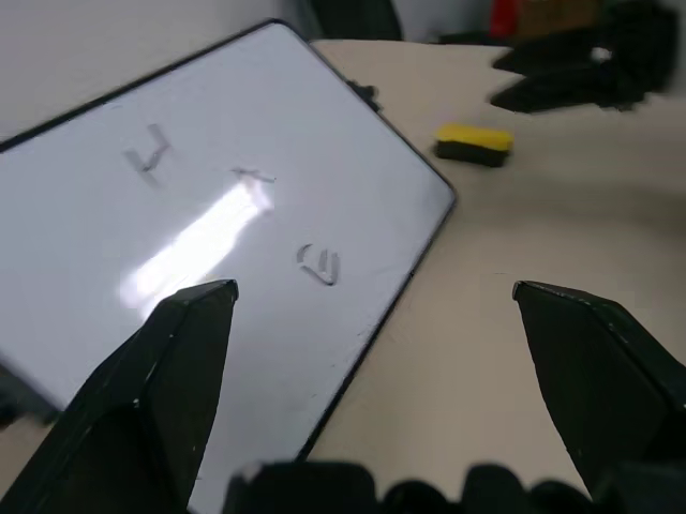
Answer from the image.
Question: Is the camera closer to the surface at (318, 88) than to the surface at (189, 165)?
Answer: No

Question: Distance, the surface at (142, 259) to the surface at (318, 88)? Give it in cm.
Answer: 18.2 centimetres

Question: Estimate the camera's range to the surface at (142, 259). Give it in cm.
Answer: 20.0 centimetres

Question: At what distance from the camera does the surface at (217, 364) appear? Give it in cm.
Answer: 8.9 centimetres

